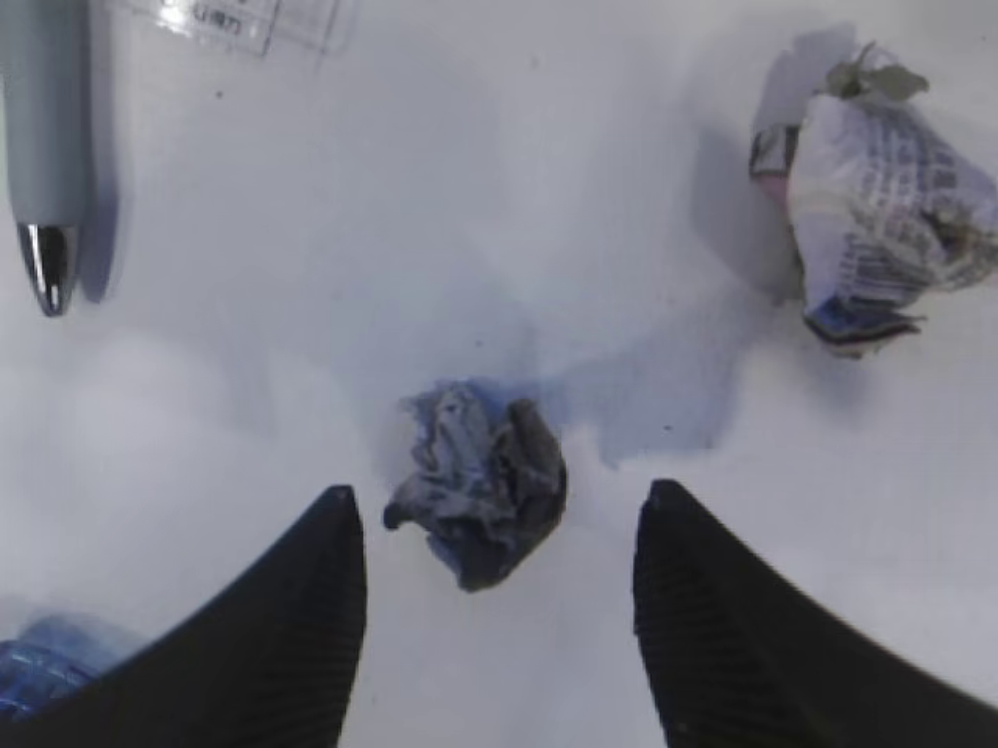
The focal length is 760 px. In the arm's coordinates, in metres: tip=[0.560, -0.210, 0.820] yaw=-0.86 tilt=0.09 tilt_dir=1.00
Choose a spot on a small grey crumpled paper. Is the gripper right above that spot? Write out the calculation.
Small grey crumpled paper: at (477, 479)
Going straight down, the gripper lands at: (494, 505)
Gap right in the image ~ -0.002 m
Gap up in the image ~ 0.004 m
Image right, in the arm's axes = (cos(yaw), sin(yaw)) = (cos(-0.86), sin(-0.86)) = (0.652, -0.758)
Image up, in the arm's axes = (-sin(yaw), cos(yaw)) = (0.758, 0.652)
Move = gap right * image right + gap up * image up = -0.002 * (0.652, -0.758) + 0.004 * (0.758, 0.652) = (0.002, 0.004) m
Goal = tip + move = (0.560, -0.210) + (0.002, 0.004) = (0.562, -0.206) m
Length of the move = sqrt(0.002**2 + 0.004**2) = 0.004 m
Lined up (within 0.02 m)? 0.004 < 0.02, so yes
